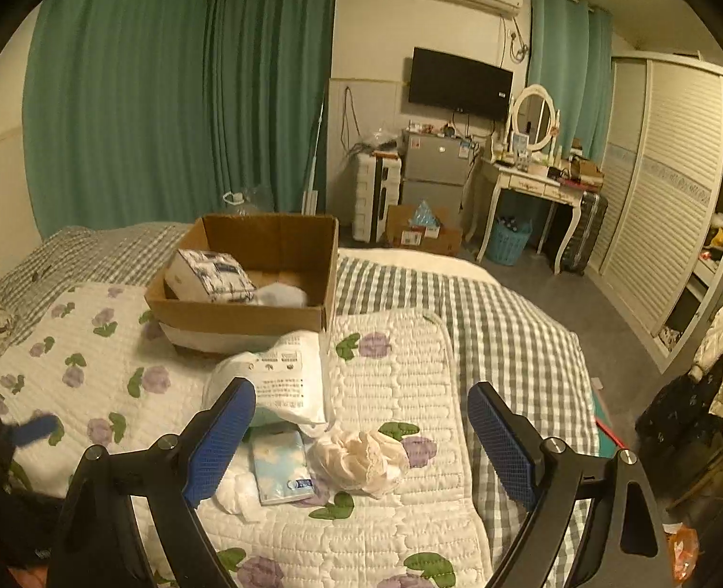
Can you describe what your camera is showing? A bedroom seen from over a bed, where an open box, some soft packs and a crumpled cloth lie on the bedding, with furniture and green curtains behind.
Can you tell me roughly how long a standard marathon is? About 42.2 kilometres
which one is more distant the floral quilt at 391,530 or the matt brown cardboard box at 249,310 the matt brown cardboard box
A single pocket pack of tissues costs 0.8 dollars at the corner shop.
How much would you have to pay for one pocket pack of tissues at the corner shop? 0.8 dollars
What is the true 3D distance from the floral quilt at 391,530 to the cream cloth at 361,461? roughly 7.6 cm
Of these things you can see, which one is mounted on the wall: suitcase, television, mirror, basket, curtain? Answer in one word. Television
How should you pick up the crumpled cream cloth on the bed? Pinch a raised fold gently and lift
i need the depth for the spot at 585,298 roughly 169.3 cm
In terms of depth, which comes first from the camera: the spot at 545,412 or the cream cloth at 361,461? the cream cloth at 361,461
